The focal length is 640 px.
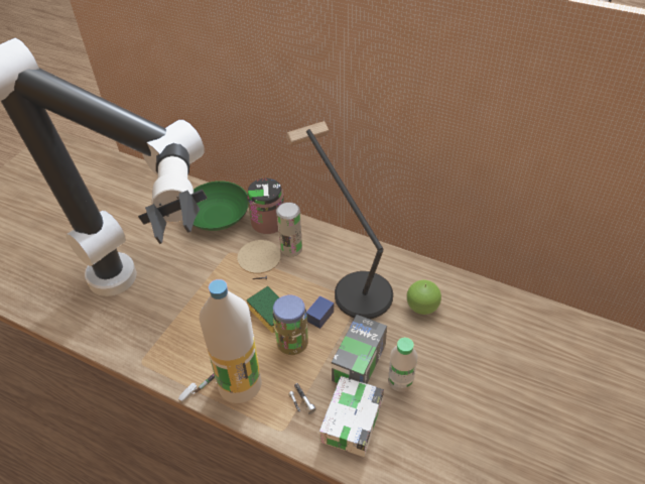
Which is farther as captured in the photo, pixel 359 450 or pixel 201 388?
pixel 201 388

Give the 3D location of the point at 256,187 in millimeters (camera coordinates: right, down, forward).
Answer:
(-157, -130, 1522)

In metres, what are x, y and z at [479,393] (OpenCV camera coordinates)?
(0.308, 0.298, 1.268)

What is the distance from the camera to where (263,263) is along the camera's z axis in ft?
4.938

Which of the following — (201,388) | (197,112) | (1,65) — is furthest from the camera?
(197,112)

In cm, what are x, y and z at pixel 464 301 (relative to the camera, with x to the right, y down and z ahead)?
(31.2, 13.2, 142.1)

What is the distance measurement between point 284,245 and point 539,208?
0.620 meters

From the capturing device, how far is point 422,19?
53.52 inches

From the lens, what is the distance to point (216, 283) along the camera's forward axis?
1070 millimetres

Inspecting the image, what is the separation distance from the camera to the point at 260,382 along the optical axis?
4.199ft

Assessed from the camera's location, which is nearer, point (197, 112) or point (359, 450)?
point (359, 450)

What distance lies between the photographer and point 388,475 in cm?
116.0

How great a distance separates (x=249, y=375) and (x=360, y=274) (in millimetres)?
377

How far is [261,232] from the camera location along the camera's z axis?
5.142 feet

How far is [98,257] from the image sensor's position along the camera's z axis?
4.482 feet

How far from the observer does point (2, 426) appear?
195.9cm

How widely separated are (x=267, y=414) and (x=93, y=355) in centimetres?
40.2

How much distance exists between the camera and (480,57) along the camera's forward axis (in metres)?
1.358

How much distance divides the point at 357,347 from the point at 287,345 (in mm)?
145

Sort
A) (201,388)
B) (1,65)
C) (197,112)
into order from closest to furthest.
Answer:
(1,65) < (201,388) < (197,112)

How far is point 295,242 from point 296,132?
0.834 feet

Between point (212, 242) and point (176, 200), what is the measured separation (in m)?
0.442
